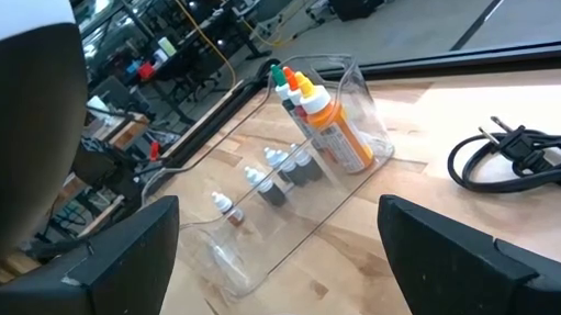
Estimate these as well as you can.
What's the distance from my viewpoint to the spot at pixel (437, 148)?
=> ~13.4 in
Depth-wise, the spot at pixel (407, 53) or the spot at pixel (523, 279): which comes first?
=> The spot at pixel (523, 279)
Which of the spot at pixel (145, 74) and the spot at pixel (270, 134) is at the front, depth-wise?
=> The spot at pixel (270, 134)
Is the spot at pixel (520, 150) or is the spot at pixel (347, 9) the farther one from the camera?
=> The spot at pixel (347, 9)
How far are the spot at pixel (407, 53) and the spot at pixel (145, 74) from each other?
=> ~116.3 in
